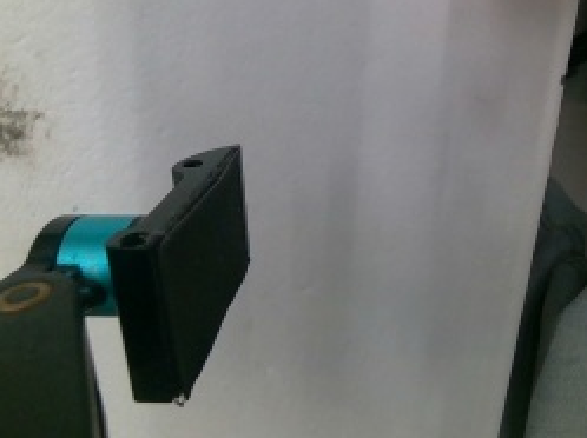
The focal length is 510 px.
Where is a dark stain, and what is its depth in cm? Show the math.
Pixel: (5, 123)
Edge pixels: (8, 85), (8, 156)
Span in pixels = 156 - 85 = 71 px
True span: about 2.3 cm
Depth = focal length * true span / span in pixels = 510 * 2.3 / 71 = 16.5 cm
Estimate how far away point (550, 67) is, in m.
0.150
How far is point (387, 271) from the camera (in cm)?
17.1
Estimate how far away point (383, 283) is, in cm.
17.2
